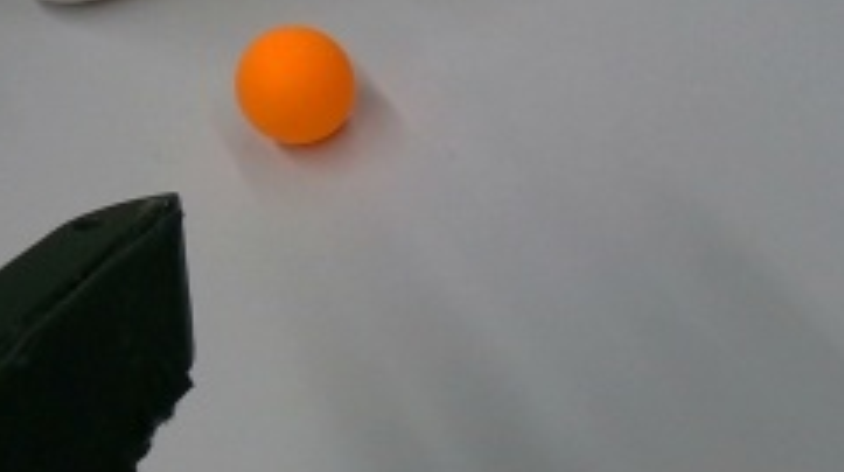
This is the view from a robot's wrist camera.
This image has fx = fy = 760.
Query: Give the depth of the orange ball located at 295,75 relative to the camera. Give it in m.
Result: 0.247 meters.
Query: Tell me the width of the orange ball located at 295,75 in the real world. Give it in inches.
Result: 1.5 inches.
